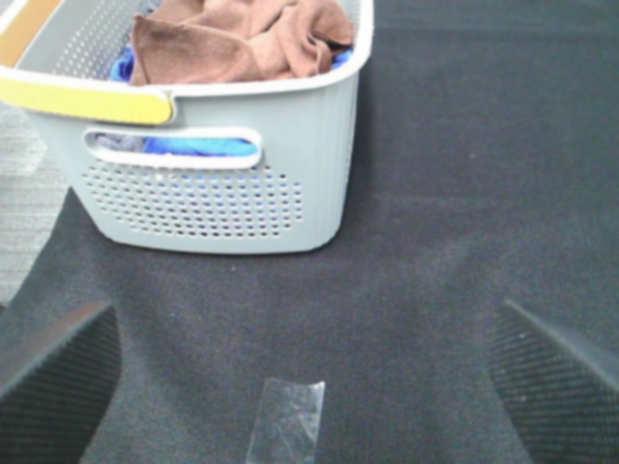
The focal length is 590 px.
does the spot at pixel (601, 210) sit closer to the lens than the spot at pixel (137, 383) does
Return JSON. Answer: {"value": false}
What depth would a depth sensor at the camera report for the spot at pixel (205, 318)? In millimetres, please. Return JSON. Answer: {"value_mm": 425}
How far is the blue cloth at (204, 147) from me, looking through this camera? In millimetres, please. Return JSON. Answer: {"value_mm": 370}
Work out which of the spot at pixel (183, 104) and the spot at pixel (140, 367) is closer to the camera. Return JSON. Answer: {"value": "spot at pixel (183, 104)"}
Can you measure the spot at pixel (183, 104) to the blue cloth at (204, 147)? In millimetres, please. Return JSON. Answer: {"value_mm": 44}
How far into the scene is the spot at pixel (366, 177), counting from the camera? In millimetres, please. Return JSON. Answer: {"value_mm": 519}
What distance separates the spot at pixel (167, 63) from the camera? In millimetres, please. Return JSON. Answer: {"value_mm": 398}
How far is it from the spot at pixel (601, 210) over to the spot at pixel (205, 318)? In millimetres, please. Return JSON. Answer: {"value_mm": 331}
